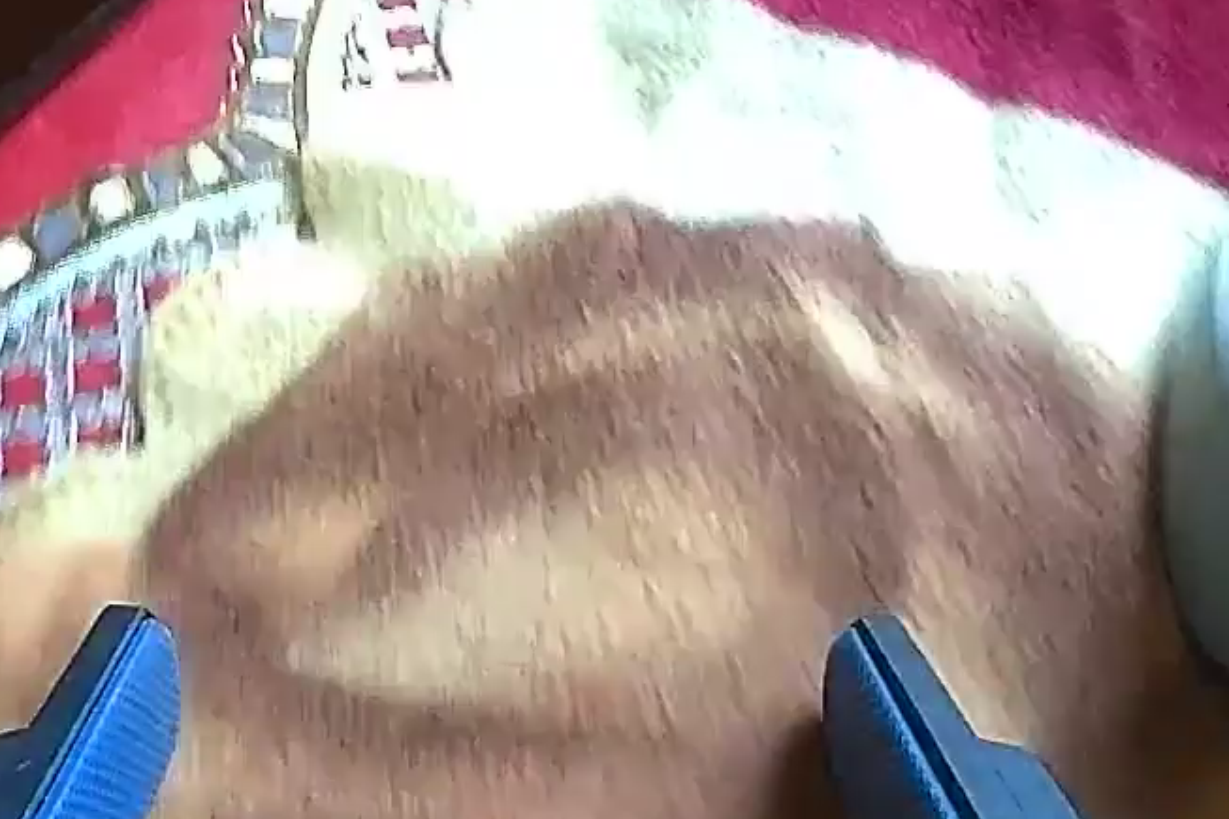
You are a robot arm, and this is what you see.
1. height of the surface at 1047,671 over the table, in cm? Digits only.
0.0
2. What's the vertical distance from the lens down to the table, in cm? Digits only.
12.0
